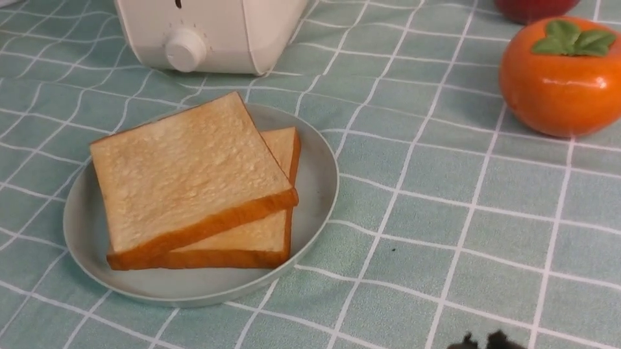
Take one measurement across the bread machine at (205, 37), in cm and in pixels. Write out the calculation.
True size ~ 13.6 cm
Opposite edges: (125, 37), (289, 37)
Apparent size = 289 - 125 = 164 px
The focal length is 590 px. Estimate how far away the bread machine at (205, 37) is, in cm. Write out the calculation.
Depth = focal length * true size / apparent size = 590 * 13.6 / 164 = 48.9 cm
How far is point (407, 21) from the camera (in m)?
0.523
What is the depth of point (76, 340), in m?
0.351
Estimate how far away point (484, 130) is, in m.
0.413
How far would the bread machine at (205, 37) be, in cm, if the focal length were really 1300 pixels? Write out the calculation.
Depth = focal length * true size / apparent size = 1300 * 13.6 / 164 = 107.8 cm
